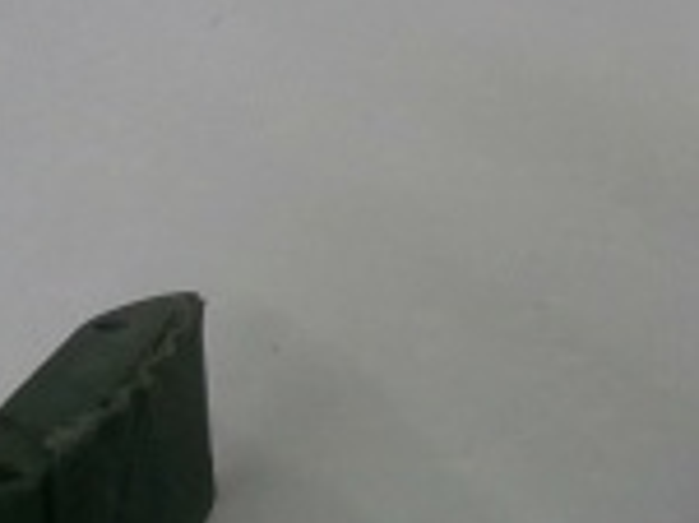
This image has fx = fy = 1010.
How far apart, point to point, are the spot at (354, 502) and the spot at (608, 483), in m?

0.027 m.

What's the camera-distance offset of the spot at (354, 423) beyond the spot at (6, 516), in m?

0.046 m.

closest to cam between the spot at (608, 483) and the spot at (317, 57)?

The spot at (608, 483).

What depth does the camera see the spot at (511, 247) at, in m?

0.119 m.

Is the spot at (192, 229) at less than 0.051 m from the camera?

No.

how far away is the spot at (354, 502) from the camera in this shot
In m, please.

0.106 m.

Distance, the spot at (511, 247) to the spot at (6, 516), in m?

0.071 m.

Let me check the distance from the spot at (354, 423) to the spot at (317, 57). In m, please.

0.053 m.

